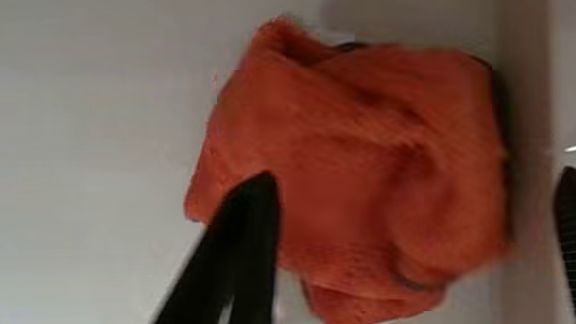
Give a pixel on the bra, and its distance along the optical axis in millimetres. The camera can't see the bra from here.
What's the depth of the towel at pixel [365, 163] in this frame? I'd say 235 millimeters.
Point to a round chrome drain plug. I don't see a round chrome drain plug.
